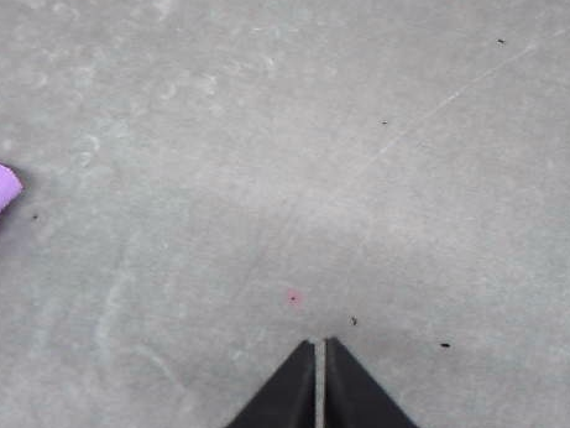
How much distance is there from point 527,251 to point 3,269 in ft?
1.01

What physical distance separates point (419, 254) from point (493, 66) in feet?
0.56

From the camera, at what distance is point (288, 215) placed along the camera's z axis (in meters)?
0.34

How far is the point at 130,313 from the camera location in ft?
1.02

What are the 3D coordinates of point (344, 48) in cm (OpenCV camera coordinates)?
(4.4, -12.1, 41.2)

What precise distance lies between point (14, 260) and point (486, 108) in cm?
31.9

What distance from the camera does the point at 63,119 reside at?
1.216 feet

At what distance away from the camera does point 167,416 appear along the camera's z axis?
28.9 centimetres

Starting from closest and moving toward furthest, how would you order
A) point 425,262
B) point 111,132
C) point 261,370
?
1. point 261,370
2. point 425,262
3. point 111,132

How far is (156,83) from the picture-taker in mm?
388

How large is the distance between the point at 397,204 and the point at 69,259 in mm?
198

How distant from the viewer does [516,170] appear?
1.210 feet

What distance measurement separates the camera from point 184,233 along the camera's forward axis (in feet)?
1.10

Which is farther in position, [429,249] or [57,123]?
[57,123]

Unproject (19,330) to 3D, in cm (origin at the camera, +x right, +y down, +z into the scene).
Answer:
(-14.0, 6.2, 30.6)

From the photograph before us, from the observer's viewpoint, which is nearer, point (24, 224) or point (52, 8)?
point (24, 224)

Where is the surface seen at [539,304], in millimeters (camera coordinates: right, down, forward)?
(151, 54, 324)

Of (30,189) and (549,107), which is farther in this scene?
(549,107)

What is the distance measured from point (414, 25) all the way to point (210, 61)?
0.16 metres

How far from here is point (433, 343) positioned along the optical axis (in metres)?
0.31

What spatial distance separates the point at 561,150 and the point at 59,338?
13.28 inches

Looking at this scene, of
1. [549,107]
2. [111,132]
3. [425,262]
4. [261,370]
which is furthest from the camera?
[549,107]

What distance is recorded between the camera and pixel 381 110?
387mm
